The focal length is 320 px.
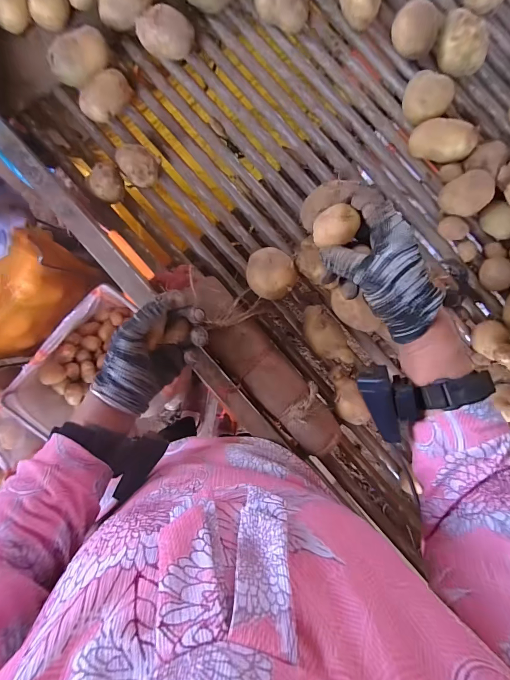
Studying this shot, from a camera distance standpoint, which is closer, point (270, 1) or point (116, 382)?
point (116, 382)

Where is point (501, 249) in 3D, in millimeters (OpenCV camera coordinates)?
(354, -130, 464)

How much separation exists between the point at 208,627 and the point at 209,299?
0.327 m

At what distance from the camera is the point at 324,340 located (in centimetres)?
43.0

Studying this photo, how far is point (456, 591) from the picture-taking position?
222 millimetres

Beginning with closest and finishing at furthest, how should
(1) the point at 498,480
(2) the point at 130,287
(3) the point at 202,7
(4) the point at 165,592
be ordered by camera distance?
(4) the point at 165,592
(1) the point at 498,480
(2) the point at 130,287
(3) the point at 202,7

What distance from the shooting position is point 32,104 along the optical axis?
1.495 ft

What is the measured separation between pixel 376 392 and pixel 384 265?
11.6cm

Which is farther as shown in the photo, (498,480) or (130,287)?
(130,287)

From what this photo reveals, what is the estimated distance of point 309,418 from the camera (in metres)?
0.399

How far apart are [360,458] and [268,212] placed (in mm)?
378

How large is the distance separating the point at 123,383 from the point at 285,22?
53.9 cm

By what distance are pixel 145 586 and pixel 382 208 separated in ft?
1.038

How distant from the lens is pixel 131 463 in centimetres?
33.6

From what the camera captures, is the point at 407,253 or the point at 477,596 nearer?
the point at 477,596

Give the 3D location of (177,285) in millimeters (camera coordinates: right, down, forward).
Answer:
(-102, -71, 420)

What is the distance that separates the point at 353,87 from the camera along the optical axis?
0.488m

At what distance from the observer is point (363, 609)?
0.523 feet

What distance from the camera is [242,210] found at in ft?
1.547

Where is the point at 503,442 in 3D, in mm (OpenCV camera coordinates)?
(206, 85, 267)

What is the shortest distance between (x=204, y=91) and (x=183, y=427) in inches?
33.90

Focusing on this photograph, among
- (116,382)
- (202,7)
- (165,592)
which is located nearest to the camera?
(165,592)

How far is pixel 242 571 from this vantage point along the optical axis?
169 millimetres
